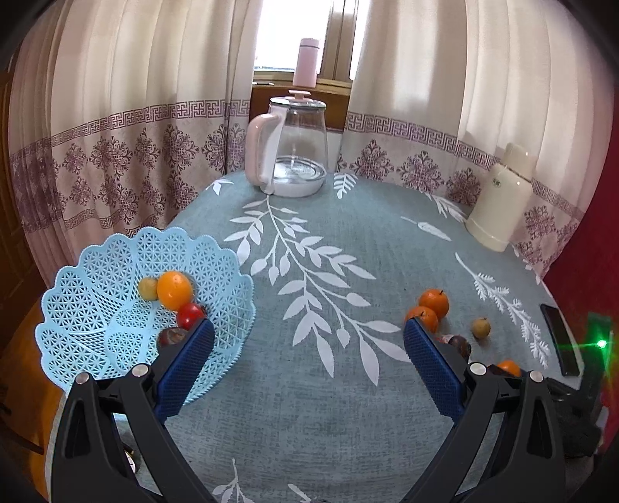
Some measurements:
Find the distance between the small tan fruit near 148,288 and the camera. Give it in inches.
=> 8.2 in
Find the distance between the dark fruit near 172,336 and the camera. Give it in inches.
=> 6.4 in
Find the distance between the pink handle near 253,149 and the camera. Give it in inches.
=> 14.5 in
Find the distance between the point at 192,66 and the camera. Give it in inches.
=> 17.1 in
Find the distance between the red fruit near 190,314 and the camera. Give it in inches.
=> 7.6 in
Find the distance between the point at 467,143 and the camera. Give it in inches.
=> 21.6 in
